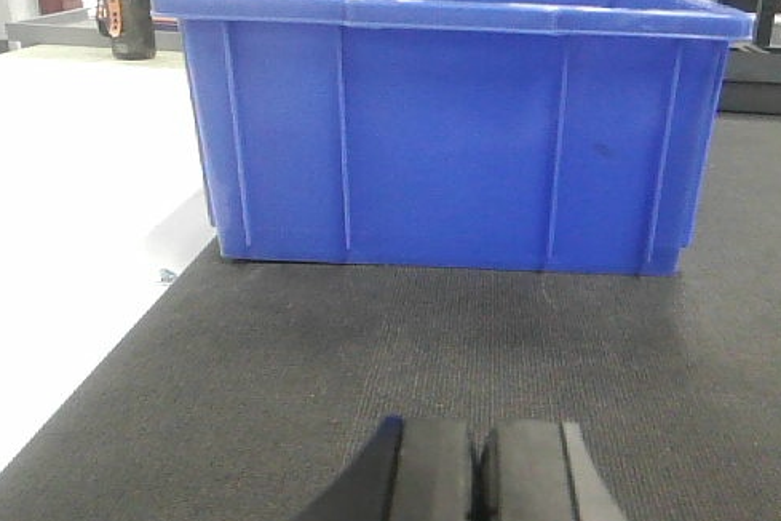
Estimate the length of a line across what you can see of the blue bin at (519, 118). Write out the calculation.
True span: about 31.7 cm
Edge pixels: (196, 107), (710, 126)
Span in the image = sqrt((710 - 196)^2 + (126 - 107)^2) = 514 px
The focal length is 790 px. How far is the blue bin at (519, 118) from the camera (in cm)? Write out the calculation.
Distance = focal length * true span / span in the image = 790 * 31.7 / 514 = 48.7 cm
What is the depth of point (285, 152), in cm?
49.5
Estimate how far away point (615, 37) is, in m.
0.461
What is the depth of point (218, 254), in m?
0.543
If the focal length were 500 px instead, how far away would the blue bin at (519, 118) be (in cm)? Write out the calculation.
Distance = focal length * true span / span in the image = 500 * 31.7 / 514 = 30.8 cm
